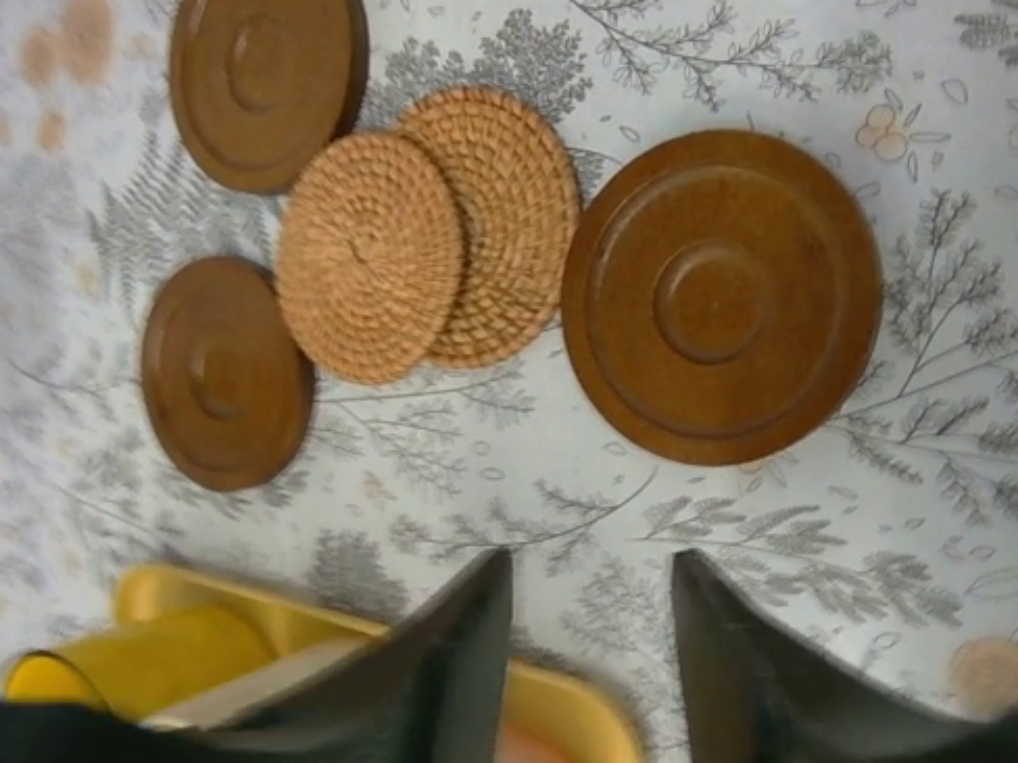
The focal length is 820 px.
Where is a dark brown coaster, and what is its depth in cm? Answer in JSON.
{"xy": [270, 55], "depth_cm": 34.5}
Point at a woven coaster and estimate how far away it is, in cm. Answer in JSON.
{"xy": [368, 269], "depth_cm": 32.7}
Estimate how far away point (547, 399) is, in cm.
31.3
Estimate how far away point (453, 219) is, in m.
0.31
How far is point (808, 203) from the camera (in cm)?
25.1
